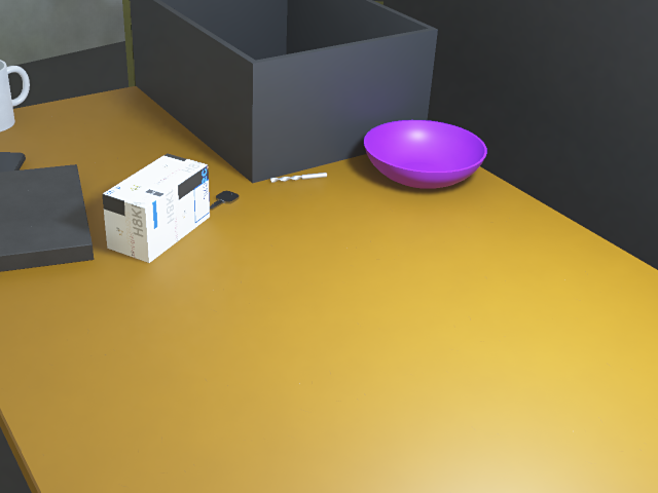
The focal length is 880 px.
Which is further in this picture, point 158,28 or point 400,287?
point 158,28

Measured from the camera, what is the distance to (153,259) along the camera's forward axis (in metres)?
1.014

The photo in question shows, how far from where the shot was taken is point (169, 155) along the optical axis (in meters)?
1.082

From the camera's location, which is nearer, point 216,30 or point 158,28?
point 158,28

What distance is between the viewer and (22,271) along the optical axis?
981 mm

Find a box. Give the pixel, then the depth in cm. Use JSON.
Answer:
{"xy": [25, 220], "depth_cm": 103.4}

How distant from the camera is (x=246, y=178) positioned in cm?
120.0

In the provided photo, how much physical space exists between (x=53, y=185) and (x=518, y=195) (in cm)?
61.4

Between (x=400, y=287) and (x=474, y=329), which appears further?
(x=400, y=287)

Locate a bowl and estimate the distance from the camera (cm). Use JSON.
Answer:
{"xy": [425, 152], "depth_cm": 127.2}

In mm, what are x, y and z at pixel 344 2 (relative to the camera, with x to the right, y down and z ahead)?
(25, -390, 1402)

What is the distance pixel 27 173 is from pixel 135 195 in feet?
0.756

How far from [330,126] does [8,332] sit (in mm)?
534

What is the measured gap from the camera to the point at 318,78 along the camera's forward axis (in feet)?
3.831

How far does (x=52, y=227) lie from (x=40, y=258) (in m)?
0.053

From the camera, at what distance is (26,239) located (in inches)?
39.26

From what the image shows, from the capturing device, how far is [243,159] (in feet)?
3.914

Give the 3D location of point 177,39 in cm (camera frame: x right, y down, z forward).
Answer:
(-22.2, -30.3, 127.3)

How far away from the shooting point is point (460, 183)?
1.217 meters
